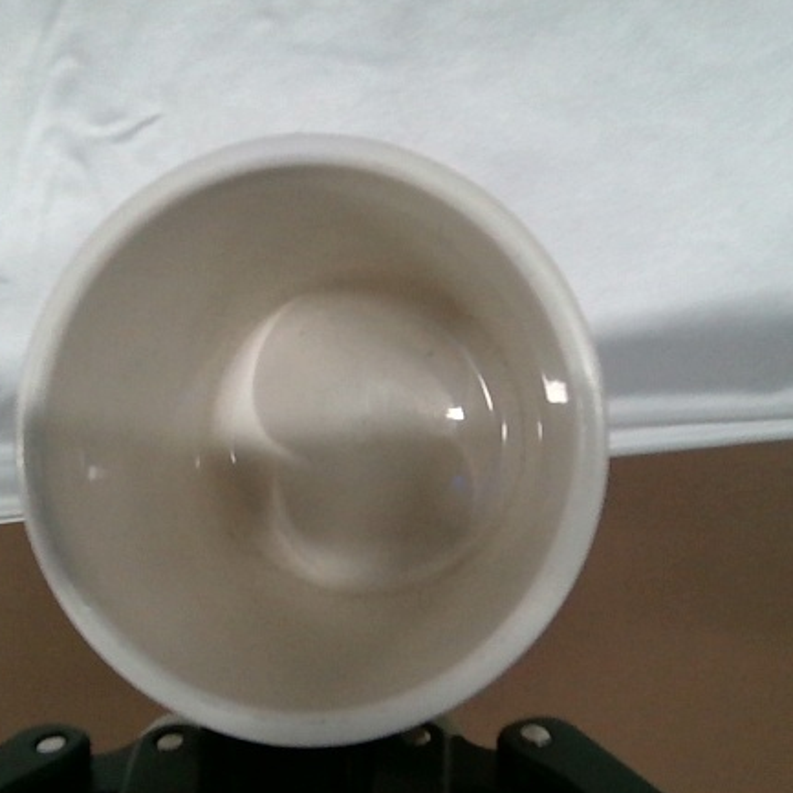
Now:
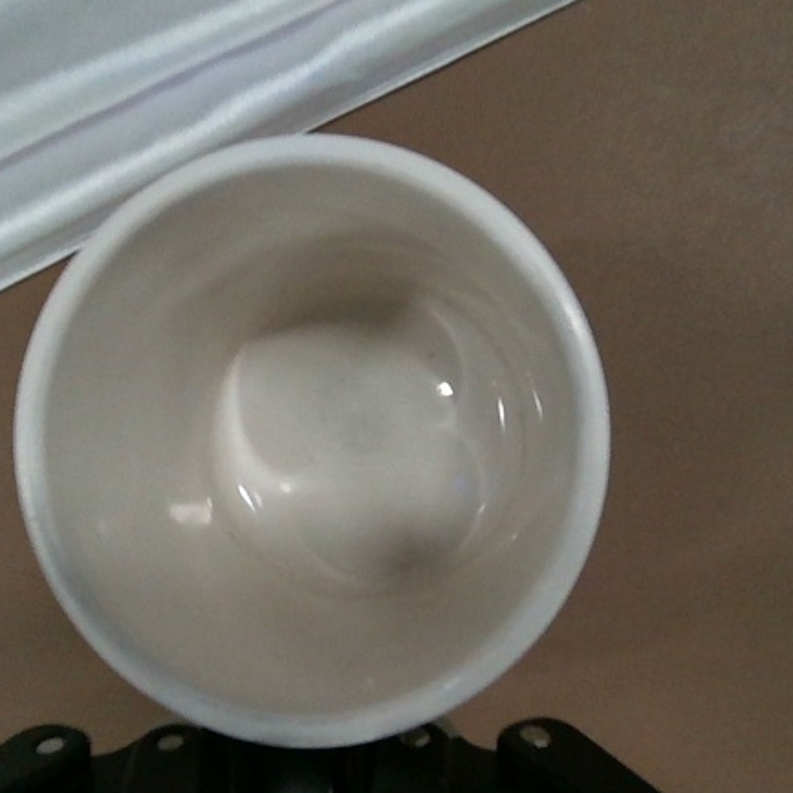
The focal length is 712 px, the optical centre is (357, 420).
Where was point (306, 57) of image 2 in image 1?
hidden
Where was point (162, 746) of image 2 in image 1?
on the gripper
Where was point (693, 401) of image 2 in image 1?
hidden
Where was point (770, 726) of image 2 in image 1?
out of view
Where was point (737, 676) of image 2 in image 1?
out of view
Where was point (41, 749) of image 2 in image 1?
on the gripper
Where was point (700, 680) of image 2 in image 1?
out of view
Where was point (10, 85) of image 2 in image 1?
out of view
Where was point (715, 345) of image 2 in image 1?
hidden
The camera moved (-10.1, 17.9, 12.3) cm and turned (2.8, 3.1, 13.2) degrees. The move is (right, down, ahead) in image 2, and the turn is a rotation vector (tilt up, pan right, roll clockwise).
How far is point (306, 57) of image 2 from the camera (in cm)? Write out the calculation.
In image 1: hidden, so can't triangulate
Estimated depth: about 21.6 cm
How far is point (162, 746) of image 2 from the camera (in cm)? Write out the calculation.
In image 1: it moves with the camera, so can't triangulate
Estimated depth: about 11.2 cm
